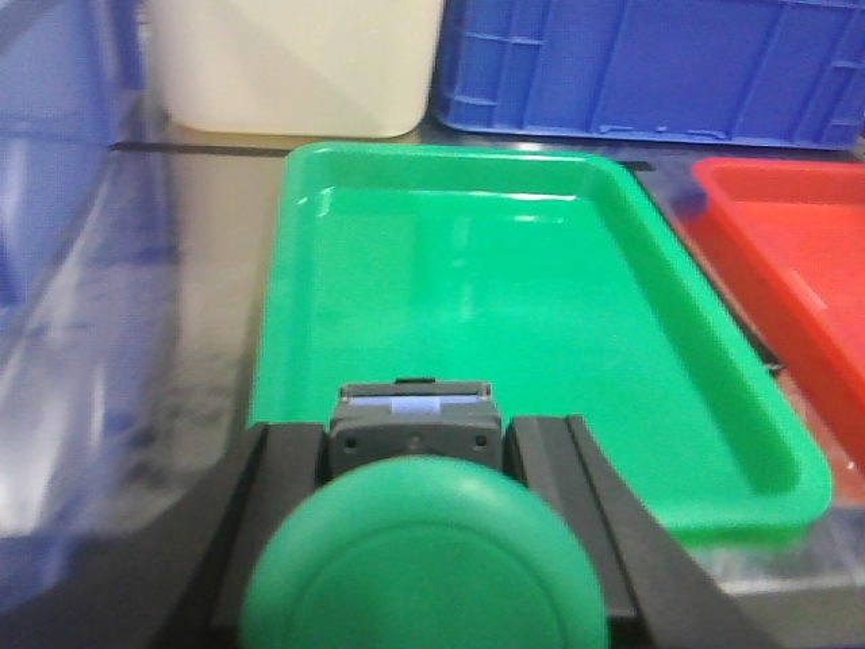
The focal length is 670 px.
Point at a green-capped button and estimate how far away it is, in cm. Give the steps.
Location: (422, 561)
Opposite edges: (262, 552), (585, 552)
Size in pixels = 585 - 262 = 323 px
Real size ≈ 3.7 cm
Depth = focal length × real size / size in pixels = 670 × 3.7 / 323 = 7.7 cm
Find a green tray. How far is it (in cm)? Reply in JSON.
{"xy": [541, 325], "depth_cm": 41.0}
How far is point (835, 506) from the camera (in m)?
0.33
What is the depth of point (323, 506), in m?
0.08
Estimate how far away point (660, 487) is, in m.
0.32
